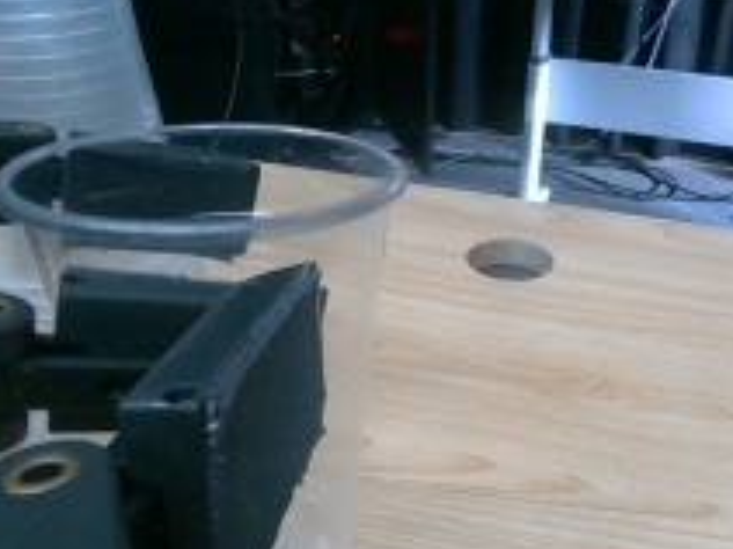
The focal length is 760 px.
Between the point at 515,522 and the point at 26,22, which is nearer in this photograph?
the point at 26,22

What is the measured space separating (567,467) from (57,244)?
21.5 cm

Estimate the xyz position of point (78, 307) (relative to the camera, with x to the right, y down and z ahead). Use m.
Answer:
(-0.039, 0.005, 0.110)

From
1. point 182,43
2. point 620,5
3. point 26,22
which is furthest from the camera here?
point 620,5

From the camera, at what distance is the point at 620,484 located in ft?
0.90

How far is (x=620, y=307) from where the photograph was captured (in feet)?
1.25

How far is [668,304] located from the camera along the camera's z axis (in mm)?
383

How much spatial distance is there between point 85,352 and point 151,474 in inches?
1.65

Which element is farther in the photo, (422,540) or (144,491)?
(422,540)

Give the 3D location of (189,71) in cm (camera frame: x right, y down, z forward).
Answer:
(-34.8, -41.0, 159.8)

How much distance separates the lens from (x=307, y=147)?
0.17 m

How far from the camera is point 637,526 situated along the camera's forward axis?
255 mm

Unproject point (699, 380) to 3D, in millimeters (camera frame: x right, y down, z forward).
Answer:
(152, 48, 326)

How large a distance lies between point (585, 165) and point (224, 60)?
3.425 feet

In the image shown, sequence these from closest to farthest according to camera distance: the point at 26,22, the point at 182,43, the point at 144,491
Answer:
the point at 144,491
the point at 26,22
the point at 182,43

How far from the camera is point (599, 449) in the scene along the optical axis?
0.29 m

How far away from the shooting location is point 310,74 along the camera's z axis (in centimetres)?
196.4

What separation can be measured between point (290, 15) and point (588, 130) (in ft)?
2.89

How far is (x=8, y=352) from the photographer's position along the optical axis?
4.03 inches

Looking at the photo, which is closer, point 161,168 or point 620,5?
point 161,168

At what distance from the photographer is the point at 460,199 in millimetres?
501

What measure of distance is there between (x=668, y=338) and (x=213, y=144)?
26.1 cm

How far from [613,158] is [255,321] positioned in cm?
220.6
